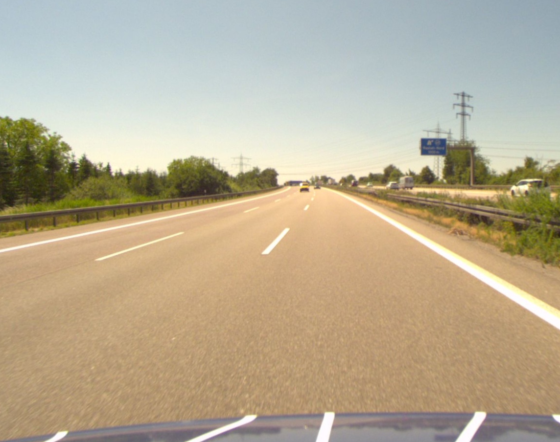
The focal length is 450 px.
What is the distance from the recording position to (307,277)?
8.12 meters

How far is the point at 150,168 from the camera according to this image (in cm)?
8000

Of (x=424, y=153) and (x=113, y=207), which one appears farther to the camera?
(x=424, y=153)

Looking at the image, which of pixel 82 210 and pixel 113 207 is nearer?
pixel 82 210

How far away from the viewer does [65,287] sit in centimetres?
855

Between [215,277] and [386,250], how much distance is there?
430cm

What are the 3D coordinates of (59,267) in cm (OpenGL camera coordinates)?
(-485, -101, -1078)

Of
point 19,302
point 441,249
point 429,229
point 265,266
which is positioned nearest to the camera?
point 19,302

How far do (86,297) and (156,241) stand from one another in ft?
24.0

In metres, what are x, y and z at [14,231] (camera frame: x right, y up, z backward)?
(-11.92, -0.37, -22.09)

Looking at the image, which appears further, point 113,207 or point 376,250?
point 113,207

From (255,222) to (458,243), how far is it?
1111cm

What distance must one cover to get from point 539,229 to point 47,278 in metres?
10.5

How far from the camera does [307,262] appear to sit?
31.3 feet

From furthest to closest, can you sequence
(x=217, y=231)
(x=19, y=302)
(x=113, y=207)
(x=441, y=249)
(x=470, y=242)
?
(x=113, y=207) > (x=217, y=231) > (x=470, y=242) > (x=441, y=249) > (x=19, y=302)

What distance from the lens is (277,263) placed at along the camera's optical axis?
968cm

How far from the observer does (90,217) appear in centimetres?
2836

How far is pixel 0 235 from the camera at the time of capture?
63.3 ft

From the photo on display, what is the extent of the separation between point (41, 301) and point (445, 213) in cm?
1568

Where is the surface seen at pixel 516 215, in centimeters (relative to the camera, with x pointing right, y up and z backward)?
(577, 13, -1020)

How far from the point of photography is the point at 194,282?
8249mm

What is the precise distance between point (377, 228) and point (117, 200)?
74.0 feet

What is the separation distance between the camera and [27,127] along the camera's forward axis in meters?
56.8
